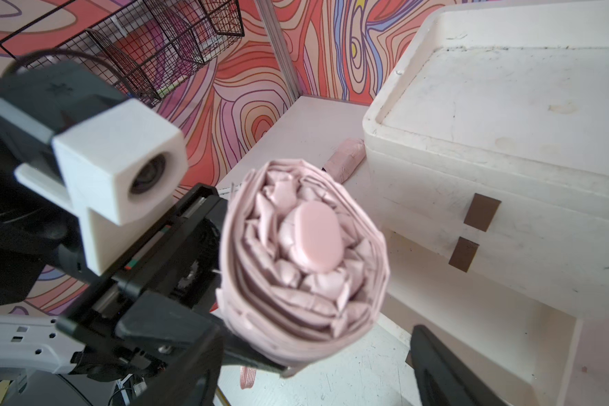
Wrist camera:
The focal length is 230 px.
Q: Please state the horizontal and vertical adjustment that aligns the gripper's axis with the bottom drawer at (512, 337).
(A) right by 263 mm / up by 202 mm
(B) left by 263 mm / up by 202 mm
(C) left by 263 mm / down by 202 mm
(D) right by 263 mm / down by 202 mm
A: (D)
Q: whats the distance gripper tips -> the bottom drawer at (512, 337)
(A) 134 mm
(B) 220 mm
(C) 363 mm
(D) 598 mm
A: (C)
